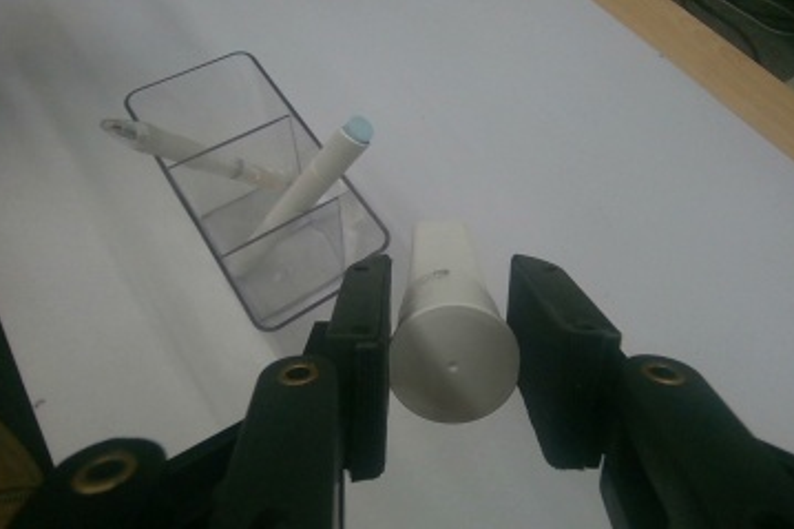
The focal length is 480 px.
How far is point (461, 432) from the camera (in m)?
0.253
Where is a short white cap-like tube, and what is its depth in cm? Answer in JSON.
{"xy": [454, 346], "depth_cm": 8.9}
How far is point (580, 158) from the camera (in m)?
0.345
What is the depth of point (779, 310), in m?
0.300
